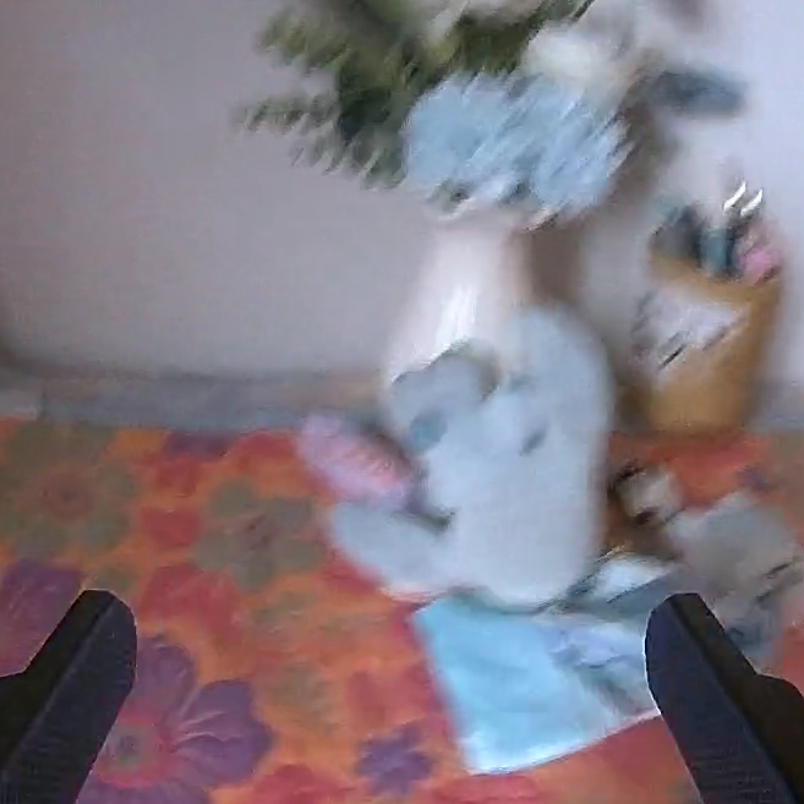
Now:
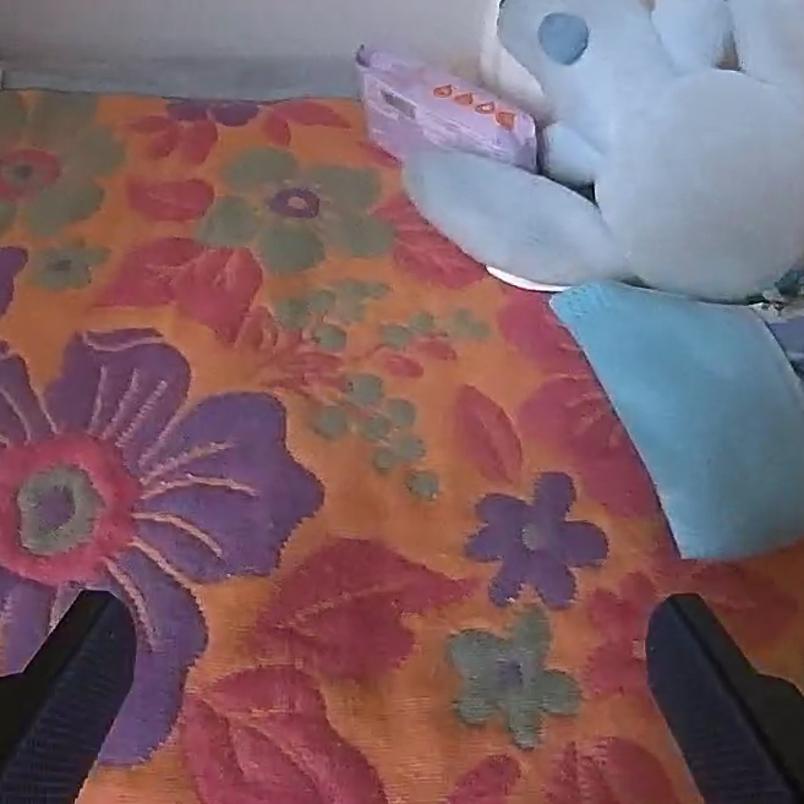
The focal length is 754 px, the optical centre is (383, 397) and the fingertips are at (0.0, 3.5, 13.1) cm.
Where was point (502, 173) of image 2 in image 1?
[389, 518]
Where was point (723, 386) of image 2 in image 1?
[512, 670]
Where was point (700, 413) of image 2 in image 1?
[496, 687]
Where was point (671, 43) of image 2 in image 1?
[493, 435]
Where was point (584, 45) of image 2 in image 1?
[440, 436]
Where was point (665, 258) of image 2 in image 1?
[490, 580]
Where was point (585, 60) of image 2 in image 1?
[442, 445]
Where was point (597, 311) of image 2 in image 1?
[440, 621]
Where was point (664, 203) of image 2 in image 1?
[489, 545]
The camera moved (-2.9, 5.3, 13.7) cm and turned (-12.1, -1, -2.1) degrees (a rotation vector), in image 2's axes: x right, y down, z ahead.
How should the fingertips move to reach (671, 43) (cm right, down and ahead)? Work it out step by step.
Match in image 1: (493, 435)
Lens distortion: too large to triangulate
Depth ≈ 19.7 cm
Right of the camera ≈ 8.7 cm
Down from the camera ≈ -10.7 cm
Offset = (right, down, depth) - fingertips = (8.7, -10.7, 19.7) - (0.0, 3.5, 13.1) = (8.7, -14.2, 6.6) cm
Would the fingertips close on that exact spot? no
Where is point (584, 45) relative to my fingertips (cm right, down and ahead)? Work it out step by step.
Match in image 1: (440, 436)
Lens distortion: too large to triangulate
Depth ≈ 21.2 cm
Right of the camera ≈ 6.3 cm
Down from the camera ≈ -11.0 cm
Offset = (right, down, depth) - fingertips = (6.3, -11.0, 21.2) - (0.0, 3.5, 13.1) = (6.3, -14.5, 8.1) cm
Would the fingertips close on that exact spot? no
